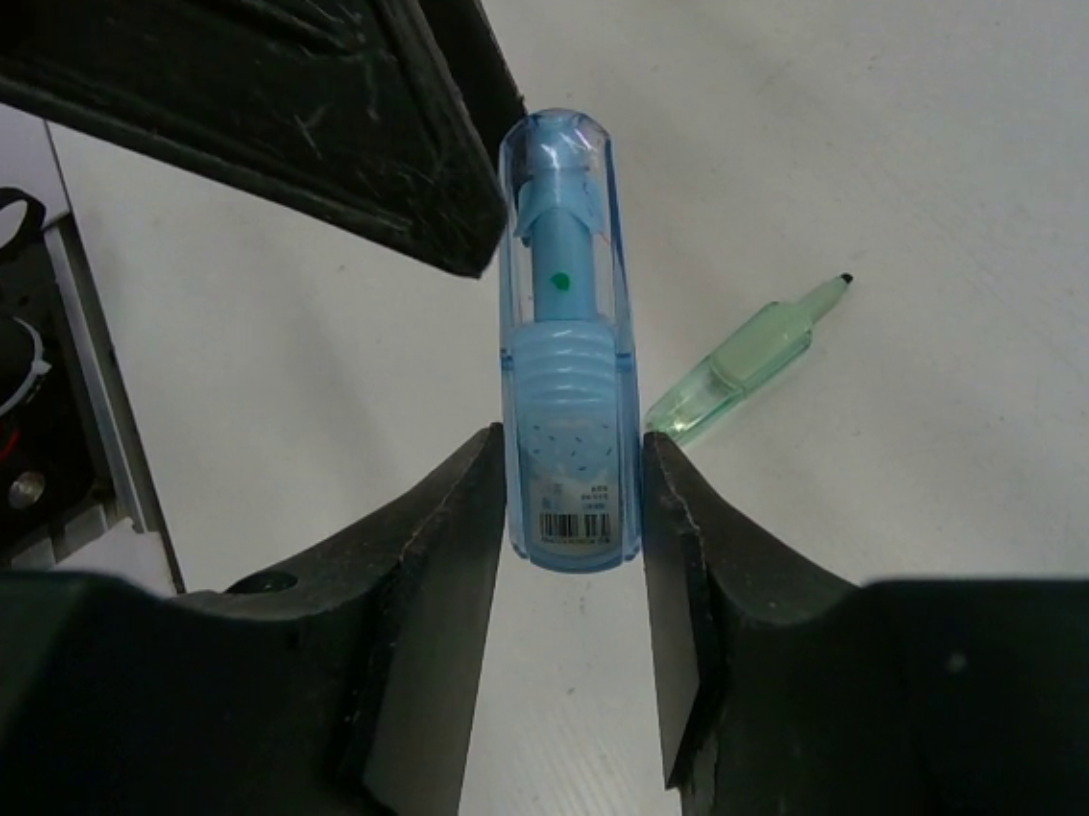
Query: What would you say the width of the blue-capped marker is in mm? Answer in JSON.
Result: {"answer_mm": 25}
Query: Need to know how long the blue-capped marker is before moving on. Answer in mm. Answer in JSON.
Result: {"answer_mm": 87}
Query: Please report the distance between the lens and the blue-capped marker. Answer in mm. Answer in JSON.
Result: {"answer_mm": 137}
